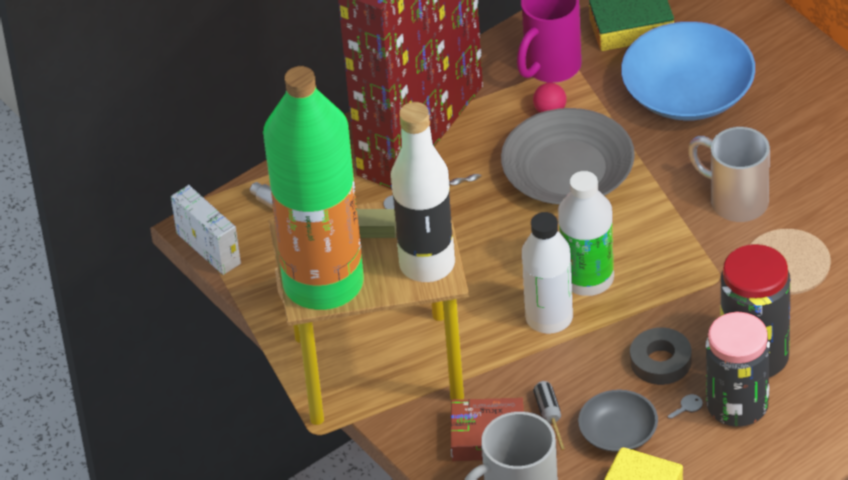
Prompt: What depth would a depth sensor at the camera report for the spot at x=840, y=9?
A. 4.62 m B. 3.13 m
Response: A.

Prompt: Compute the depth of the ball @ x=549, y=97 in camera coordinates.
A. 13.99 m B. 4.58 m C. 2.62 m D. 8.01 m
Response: B.

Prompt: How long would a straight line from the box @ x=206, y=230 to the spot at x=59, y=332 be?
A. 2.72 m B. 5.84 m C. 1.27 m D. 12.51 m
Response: C.

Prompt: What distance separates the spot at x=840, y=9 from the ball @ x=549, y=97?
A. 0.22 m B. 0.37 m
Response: B.

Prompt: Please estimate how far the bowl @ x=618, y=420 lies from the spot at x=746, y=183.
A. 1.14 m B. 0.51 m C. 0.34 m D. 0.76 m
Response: C.

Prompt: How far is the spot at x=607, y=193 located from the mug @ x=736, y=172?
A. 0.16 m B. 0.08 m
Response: A.

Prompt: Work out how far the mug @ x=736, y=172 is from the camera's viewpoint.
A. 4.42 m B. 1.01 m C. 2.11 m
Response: A.

